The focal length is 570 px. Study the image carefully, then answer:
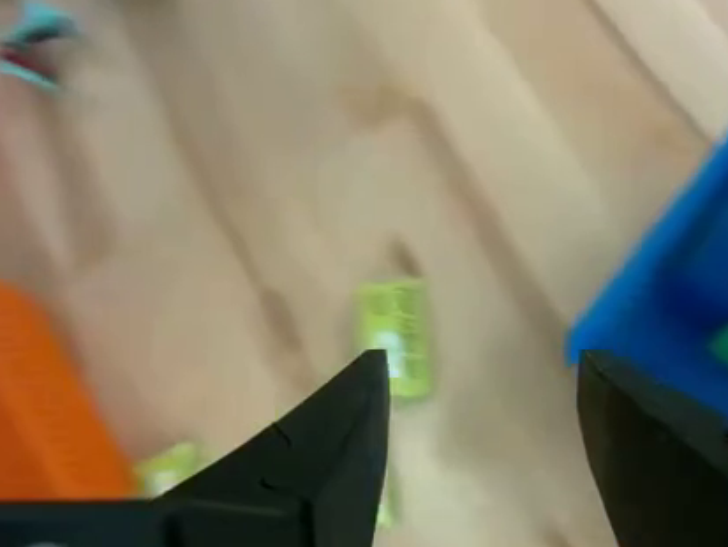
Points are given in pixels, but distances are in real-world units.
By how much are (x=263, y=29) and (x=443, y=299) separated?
181mm

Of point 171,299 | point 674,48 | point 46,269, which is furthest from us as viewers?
point 46,269

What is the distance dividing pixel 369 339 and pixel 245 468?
0.198 metres

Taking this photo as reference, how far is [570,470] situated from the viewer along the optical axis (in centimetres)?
23.2

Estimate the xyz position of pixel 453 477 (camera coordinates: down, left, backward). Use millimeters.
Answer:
(90, -40, -247)

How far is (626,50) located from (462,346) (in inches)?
6.34

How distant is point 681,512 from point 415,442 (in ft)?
0.642

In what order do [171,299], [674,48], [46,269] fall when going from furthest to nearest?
1. [46,269]
2. [171,299]
3. [674,48]

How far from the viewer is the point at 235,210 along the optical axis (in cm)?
30.7

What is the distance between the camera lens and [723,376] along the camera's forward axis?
21.8 centimetres

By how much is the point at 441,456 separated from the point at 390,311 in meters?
0.068

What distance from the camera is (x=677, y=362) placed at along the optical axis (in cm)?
22.4

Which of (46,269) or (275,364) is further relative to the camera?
(46,269)

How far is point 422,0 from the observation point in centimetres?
29.7

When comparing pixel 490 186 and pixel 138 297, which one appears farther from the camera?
pixel 138 297

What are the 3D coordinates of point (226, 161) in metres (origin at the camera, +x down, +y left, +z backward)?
(-0.059, 0.071, -0.314)

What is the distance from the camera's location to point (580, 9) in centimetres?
27.0

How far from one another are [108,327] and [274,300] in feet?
0.307

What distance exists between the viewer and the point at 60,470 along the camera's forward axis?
242 millimetres

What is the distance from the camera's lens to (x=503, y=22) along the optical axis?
0.922ft

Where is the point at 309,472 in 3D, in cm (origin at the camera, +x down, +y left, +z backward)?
(2.2, 0.6, -6.4)

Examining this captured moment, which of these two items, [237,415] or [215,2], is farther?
[215,2]

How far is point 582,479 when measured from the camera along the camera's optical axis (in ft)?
0.754
